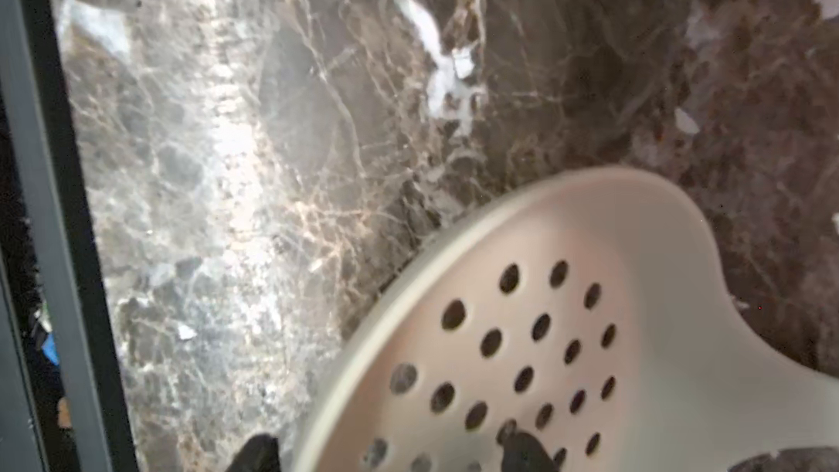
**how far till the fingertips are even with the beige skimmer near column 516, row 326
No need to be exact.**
About 1 centimetre

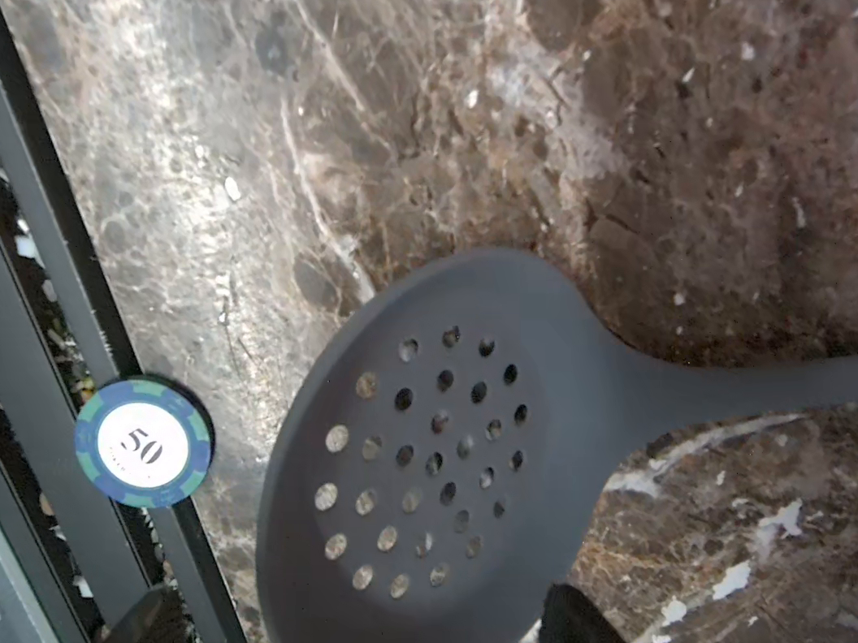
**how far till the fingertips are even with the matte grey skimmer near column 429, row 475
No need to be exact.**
About 4 centimetres

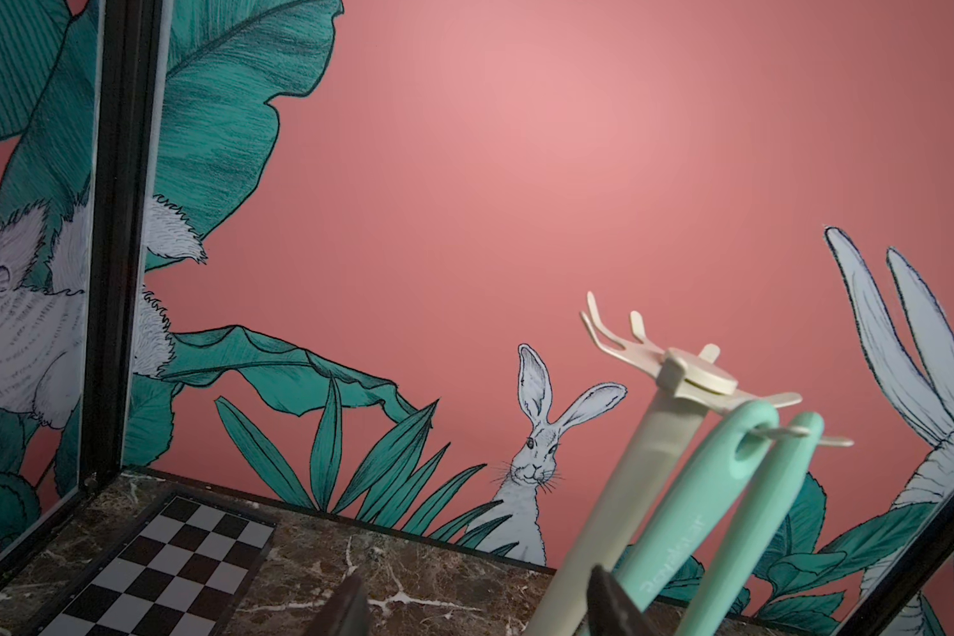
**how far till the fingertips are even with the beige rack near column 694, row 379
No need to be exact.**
About 7 centimetres

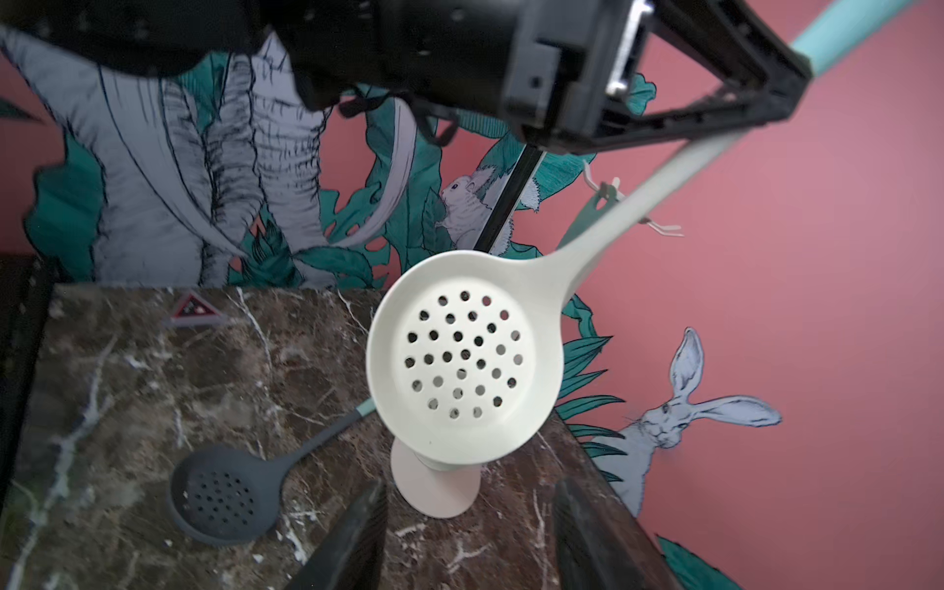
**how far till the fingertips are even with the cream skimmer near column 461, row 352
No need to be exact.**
About 9 centimetres

